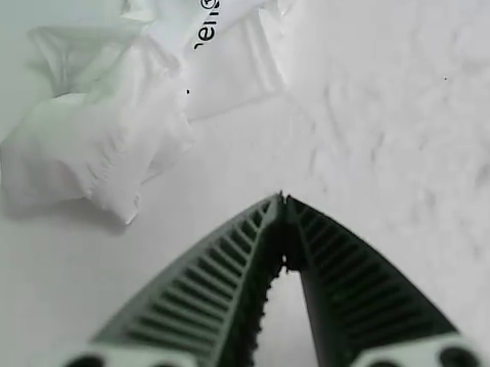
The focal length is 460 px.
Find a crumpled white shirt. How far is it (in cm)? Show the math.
Location: (158, 91)
Edges: (1, 172), (294, 6)
Apparent size = sqrt((294 - 1)^2 + (172 - 6)^2) = 337 px
Physical size: about 22.8 cm
Depth = focal length * physical size / apparent size = 460 * 22.8 / 337 = 31.1 cm
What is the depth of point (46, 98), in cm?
36.3
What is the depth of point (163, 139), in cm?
32.6
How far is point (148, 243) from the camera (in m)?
0.316
